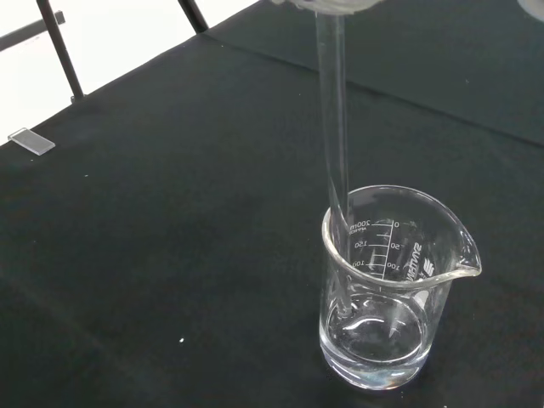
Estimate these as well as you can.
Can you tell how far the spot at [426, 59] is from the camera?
56.3 centimeters
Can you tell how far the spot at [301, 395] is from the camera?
29.2 centimeters
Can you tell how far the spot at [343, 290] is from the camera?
26.1 centimeters
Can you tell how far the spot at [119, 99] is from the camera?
51.6 centimeters
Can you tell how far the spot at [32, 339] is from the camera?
32.1 centimeters
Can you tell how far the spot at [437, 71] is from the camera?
54.4 centimeters
